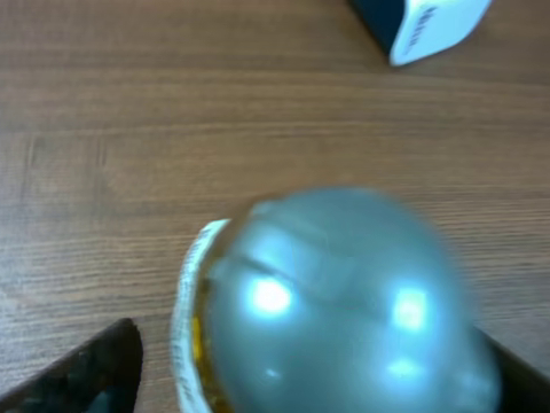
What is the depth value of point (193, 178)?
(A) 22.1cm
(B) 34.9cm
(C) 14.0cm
(A) 22.1cm
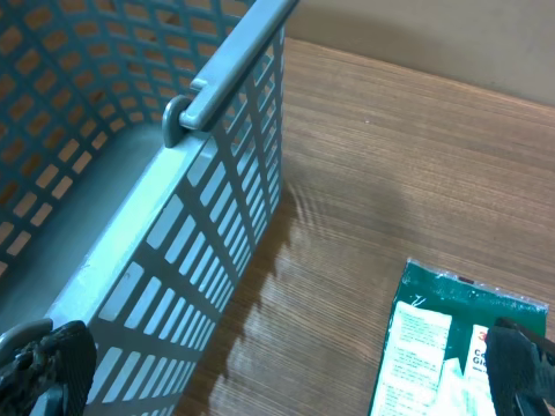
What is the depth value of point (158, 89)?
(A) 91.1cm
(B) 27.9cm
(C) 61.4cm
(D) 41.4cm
(D) 41.4cm
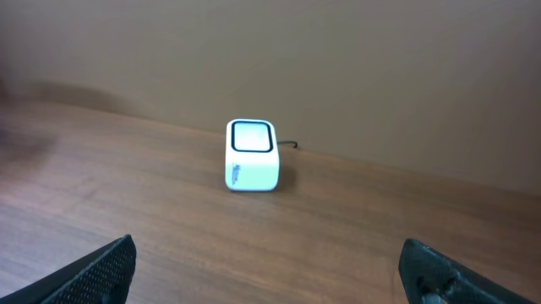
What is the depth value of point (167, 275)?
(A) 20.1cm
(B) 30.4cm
(B) 30.4cm
